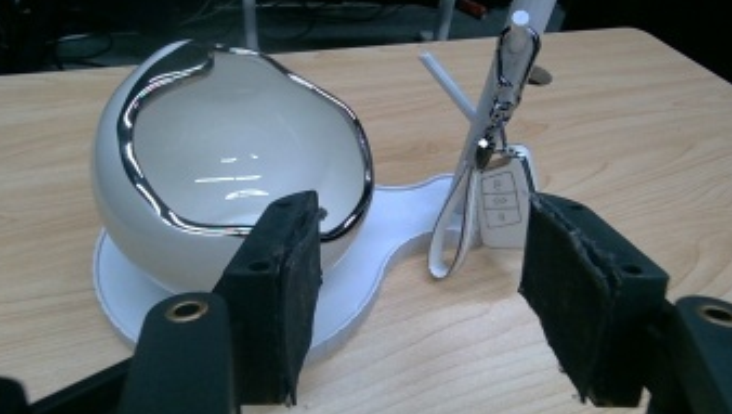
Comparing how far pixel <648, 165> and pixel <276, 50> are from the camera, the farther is pixel <276, 50>.
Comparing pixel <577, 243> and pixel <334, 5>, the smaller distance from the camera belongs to pixel <577, 243>.
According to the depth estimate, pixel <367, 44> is 1.90 metres from the camera.
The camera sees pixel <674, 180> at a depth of 0.40 metres.
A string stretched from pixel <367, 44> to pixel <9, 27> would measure 1.17 metres.
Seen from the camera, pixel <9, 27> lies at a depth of 1.39 metres.
